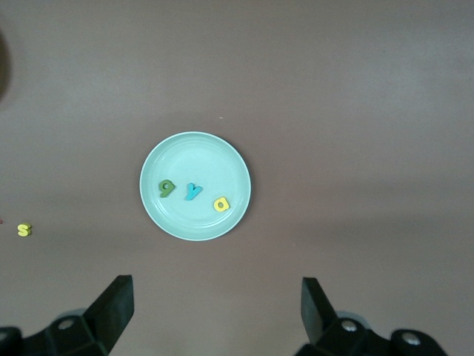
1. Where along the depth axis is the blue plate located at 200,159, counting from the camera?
That's 51.7 cm.
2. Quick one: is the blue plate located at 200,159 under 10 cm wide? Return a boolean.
false
